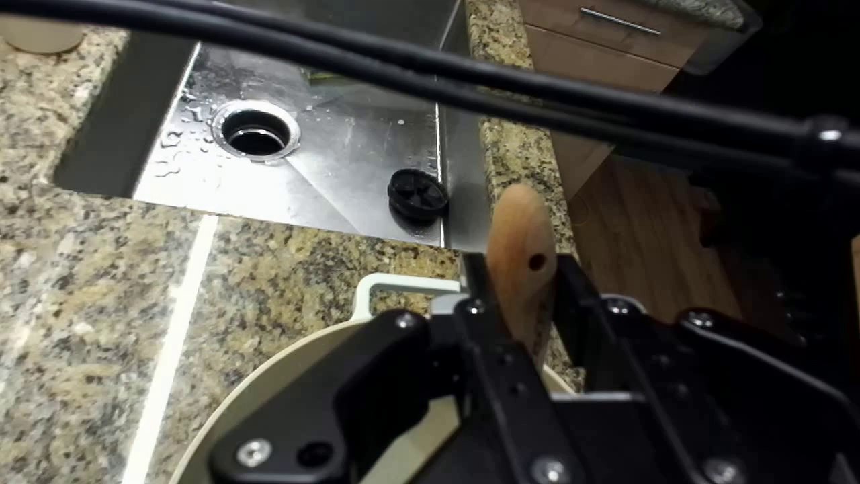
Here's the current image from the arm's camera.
[request] From this photo, how wide is the black drain stopper?
[a] 0.319 m
[b] 0.086 m
[c] 0.165 m
[reply] [b] 0.086 m
[request] Work out whether the black drain stopper or the handle seen at (634, 25) is the more distant one.
[a] the handle
[b] the black drain stopper
[reply] [a] the handle
